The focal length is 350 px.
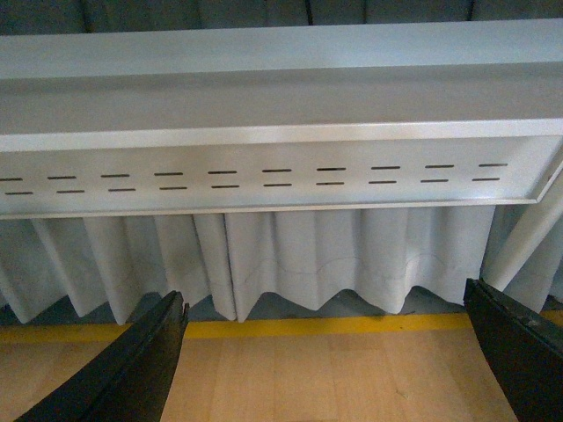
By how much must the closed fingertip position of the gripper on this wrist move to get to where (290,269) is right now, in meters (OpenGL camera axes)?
(0.010, -0.088, -0.616)

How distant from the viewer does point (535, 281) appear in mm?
667

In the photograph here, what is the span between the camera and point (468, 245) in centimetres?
68.3

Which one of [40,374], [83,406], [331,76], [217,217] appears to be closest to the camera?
[83,406]

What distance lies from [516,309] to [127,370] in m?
0.087

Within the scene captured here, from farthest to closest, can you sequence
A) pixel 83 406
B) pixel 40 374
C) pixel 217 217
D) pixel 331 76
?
1. pixel 40 374
2. pixel 217 217
3. pixel 331 76
4. pixel 83 406

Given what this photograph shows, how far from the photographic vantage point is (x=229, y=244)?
650 mm

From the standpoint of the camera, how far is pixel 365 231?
0.722m

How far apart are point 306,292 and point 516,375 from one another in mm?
617

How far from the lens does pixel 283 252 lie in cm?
70.7

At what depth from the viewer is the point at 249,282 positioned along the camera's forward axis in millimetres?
679

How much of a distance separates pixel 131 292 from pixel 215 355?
0.725ft

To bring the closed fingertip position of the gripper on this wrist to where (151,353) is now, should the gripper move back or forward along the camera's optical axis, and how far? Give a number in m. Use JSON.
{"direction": "back", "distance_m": 0.021}

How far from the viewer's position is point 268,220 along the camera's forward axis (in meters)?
0.689

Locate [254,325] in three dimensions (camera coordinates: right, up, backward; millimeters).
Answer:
(-62, -252, -798)

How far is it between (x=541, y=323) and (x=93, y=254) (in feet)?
2.482

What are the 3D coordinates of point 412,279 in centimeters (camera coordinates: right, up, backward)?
(25.9, -12.7, -69.5)

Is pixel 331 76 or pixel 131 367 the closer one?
pixel 131 367

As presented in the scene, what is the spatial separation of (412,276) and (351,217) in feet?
0.552

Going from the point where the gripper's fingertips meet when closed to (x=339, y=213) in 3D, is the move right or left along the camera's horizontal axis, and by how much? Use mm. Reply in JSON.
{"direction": "right", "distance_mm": 108}

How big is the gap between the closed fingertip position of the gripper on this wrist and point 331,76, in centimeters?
48.0

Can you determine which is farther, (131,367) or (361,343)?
(361,343)

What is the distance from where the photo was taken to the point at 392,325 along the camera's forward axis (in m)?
0.786

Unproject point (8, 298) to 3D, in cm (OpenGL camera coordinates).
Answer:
(-53.0, -16.1, -67.2)

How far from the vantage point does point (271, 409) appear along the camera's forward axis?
25.19 inches

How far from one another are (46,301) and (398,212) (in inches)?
30.19

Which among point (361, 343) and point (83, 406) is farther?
point (361, 343)
